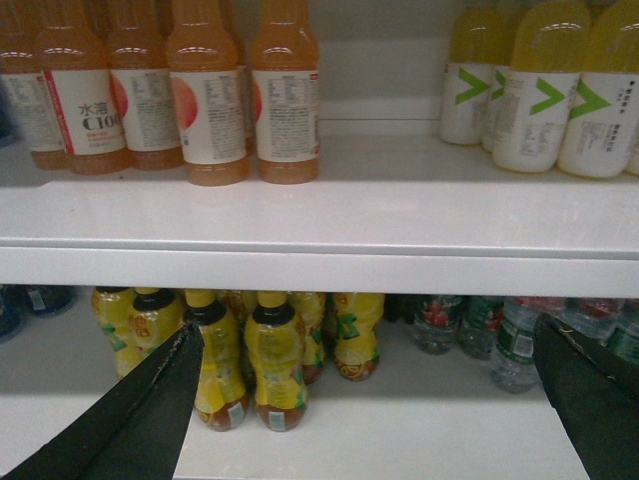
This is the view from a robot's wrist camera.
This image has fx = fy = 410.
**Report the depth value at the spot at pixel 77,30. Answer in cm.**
Approx. 39 cm.

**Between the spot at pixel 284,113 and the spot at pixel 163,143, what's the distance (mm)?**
Approx. 152 mm.

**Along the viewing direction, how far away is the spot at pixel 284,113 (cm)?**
Approx. 37 cm.

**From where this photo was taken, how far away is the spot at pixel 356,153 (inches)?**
Approx. 20 in.

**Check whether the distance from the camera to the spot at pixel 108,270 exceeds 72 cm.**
No.

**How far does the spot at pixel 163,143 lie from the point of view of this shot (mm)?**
Approx. 432 mm.

